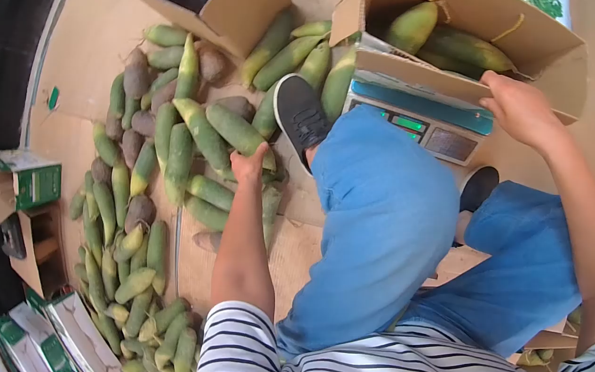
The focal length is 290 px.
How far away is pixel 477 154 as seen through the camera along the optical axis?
0.61 m

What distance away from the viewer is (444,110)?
0.53m

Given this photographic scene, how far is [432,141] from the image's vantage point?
1.985ft

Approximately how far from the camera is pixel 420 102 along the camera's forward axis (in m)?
0.54

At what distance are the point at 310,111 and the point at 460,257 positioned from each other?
543mm

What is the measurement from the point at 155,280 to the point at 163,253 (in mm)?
95

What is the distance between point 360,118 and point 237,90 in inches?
16.65

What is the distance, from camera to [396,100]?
556 millimetres

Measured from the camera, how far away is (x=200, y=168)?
734 millimetres

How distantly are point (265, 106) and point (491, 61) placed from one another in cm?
49.0

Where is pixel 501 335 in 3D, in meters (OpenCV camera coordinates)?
(0.283, 0.229, 0.304)

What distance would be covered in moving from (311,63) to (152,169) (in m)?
0.51

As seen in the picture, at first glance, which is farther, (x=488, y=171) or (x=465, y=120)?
(x=488, y=171)

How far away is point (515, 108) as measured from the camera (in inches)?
9.63

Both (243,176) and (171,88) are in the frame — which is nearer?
(243,176)

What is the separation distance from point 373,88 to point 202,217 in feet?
1.68

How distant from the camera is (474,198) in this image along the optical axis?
0.57m

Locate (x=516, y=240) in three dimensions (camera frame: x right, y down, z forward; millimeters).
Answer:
(328, 88, 343)

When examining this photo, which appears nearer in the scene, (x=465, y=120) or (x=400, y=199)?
(x=400, y=199)

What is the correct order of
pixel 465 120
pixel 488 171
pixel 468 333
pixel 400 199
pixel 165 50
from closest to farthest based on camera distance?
pixel 400 199, pixel 468 333, pixel 465 120, pixel 488 171, pixel 165 50

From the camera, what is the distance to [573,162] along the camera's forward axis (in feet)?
0.65

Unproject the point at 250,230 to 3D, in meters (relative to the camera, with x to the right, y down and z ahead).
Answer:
(-0.071, 0.065, 0.424)

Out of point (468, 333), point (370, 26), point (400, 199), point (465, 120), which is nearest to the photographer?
point (400, 199)
